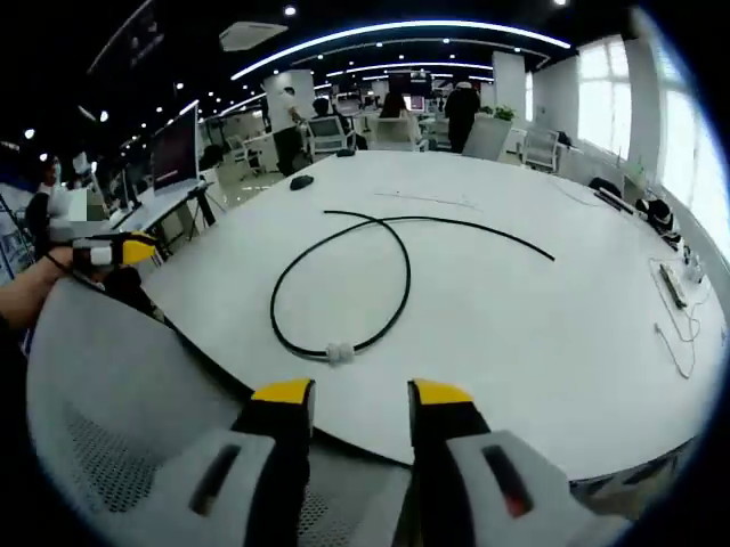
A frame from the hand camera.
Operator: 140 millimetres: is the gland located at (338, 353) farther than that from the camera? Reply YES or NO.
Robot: YES
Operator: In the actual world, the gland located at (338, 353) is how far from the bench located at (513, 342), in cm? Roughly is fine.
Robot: about 20 centimetres
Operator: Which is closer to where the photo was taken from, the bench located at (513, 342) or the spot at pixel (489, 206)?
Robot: the bench located at (513, 342)
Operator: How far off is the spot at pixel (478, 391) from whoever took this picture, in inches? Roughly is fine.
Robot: about 8 inches
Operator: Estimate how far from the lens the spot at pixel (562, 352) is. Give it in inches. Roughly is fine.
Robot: about 8 inches
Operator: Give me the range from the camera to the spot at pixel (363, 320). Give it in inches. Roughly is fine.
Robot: about 10 inches
